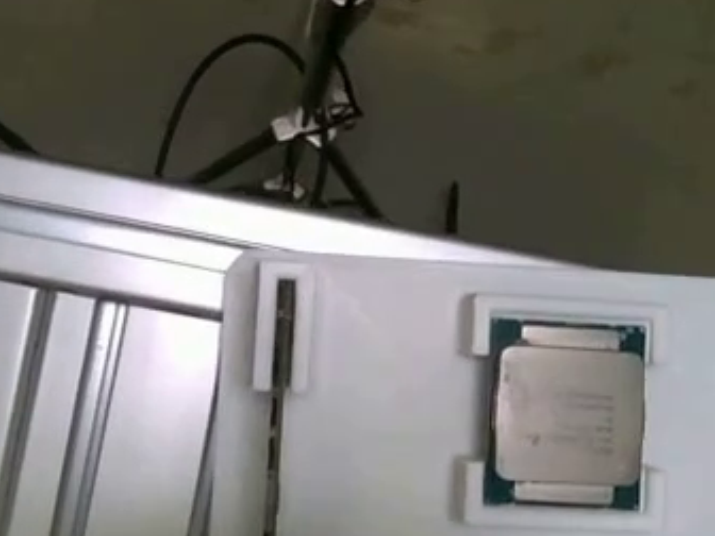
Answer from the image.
At what distance from the camera does the white tray at (703, 343) appear? Tell me briefly.
About 0.261m from the camera.
Give the 3D distance separating the white tray at (703, 343) and point (492, 192). Tell me briefly.
Looks like 0.920m.
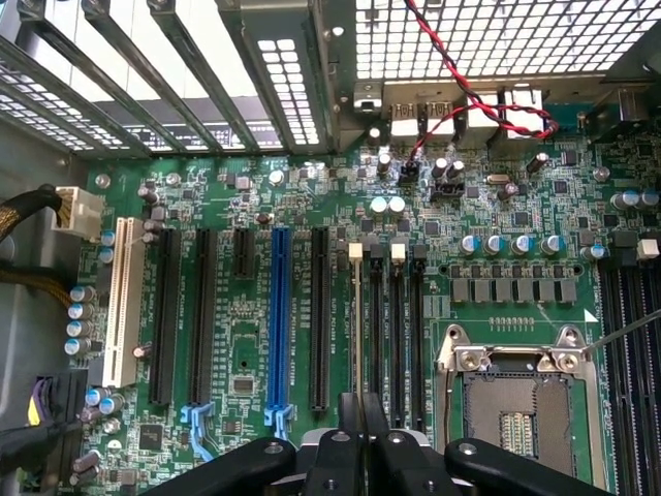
At what distance from the camera does point (25, 315) appear? Tell me briefly.
About 0.197m from the camera.
Give the 3D distance separating point (391, 332) and point (25, 315). Tell me briefly.
Looks like 0.181m.
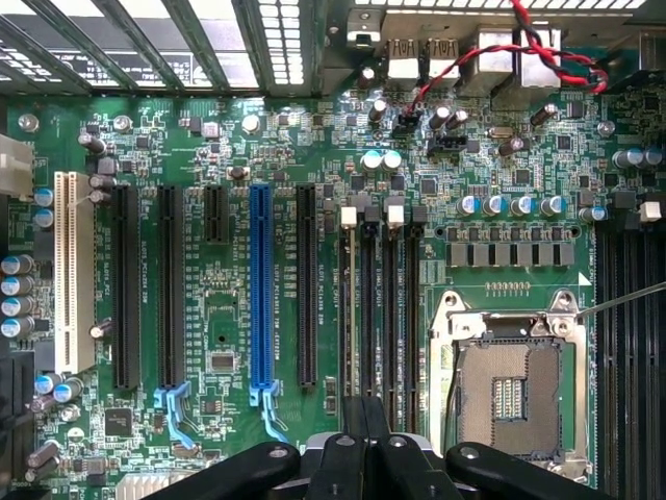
At what distance from the camera does the open CPU socket at (510, 392) appear? Tell me briefly.
About 0.194m from the camera.
Give the 3D distance separating point (442, 281) and point (44, 347). Tell me briefly.
Looks like 0.185m.
